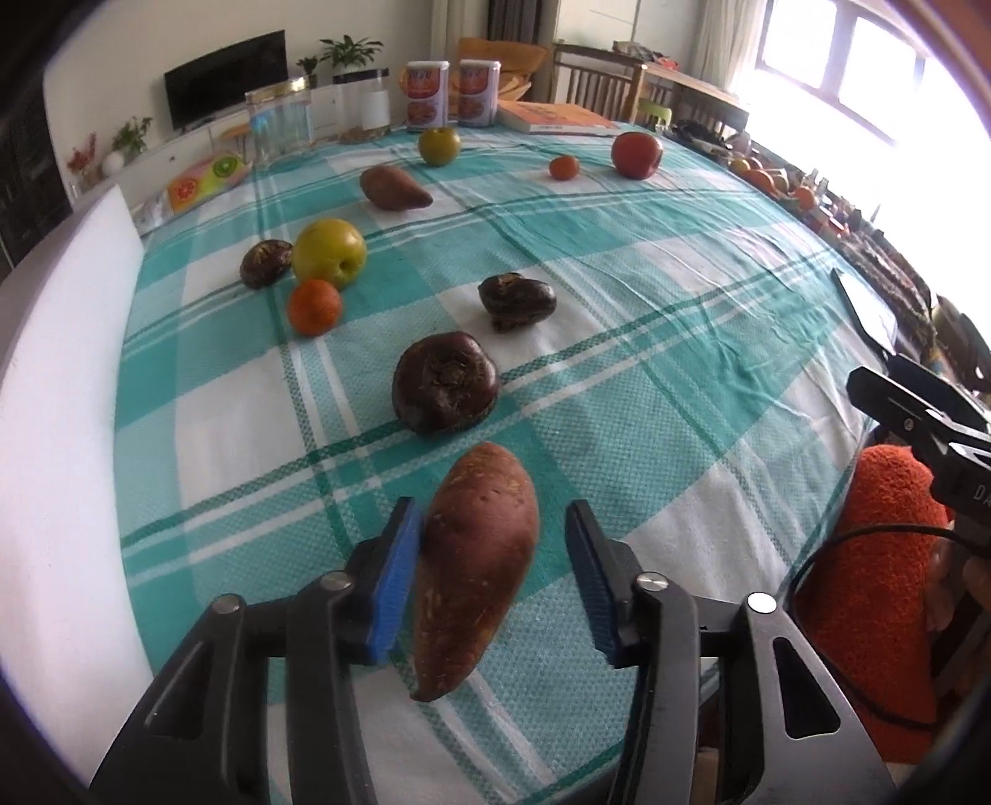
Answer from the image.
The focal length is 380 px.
<question>Test: the dark brown round fruit at (445, 384) width greater than 3 cm?
1) No
2) Yes</question>
<answer>2</answer>
<question>Work out how far the green apple at (328, 249) is from the camera's viewpoint.
1) 20.0 cm
2) 68.0 cm
3) 36.9 cm</question>
<answer>1</answer>
<question>Which has the larger distance to the camera, the dark brown round fruit at (445, 384) or the smaller sweet potato at (387, 186)?
1) the smaller sweet potato
2) the dark brown round fruit</question>
<answer>1</answer>
